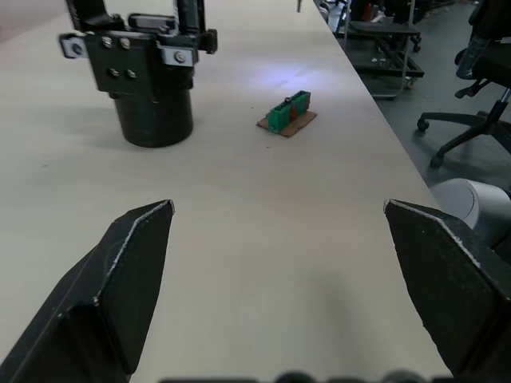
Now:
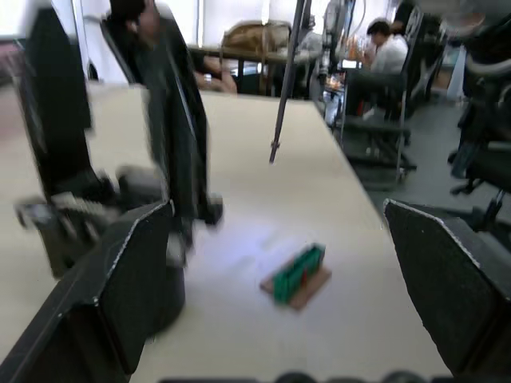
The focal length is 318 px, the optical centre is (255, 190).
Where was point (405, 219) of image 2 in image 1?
on the gripper
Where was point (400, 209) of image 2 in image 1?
on the gripper
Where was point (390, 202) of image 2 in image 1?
on the gripper
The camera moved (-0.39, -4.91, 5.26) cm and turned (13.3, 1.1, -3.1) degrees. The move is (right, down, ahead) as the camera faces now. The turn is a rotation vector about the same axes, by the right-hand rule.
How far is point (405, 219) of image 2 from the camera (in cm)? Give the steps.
In image 1: it moves with the camera, so can't triangulate
Depth by eye ~ 8.7 cm
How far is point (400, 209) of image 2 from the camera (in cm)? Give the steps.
In image 1: it moves with the camera, so can't triangulate
Depth by eye ~ 8.9 cm
